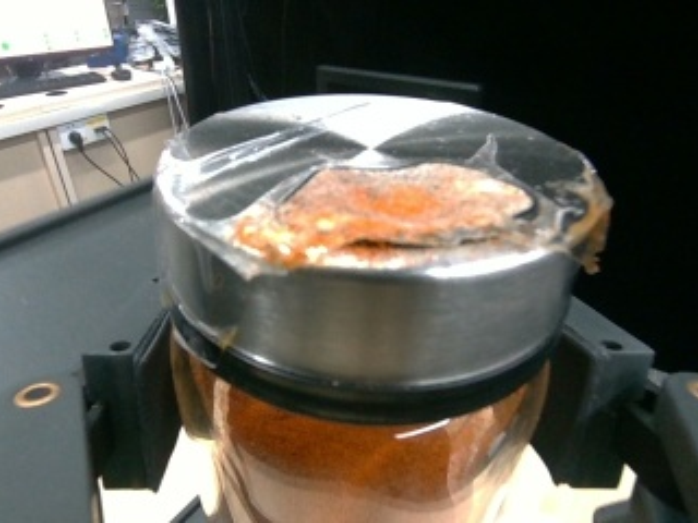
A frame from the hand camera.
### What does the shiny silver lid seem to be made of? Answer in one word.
Metal

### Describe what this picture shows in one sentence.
A glass jar of reddish-brown powder with a silver lid, which has clear tape and an orange patch on top, sits between black gripper jaws, with a desk and monitor in the background.

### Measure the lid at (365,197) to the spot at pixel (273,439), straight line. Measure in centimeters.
4

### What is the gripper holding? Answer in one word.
Jar

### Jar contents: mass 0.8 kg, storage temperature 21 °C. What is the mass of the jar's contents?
0.8 kg

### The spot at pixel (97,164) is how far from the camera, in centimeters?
151

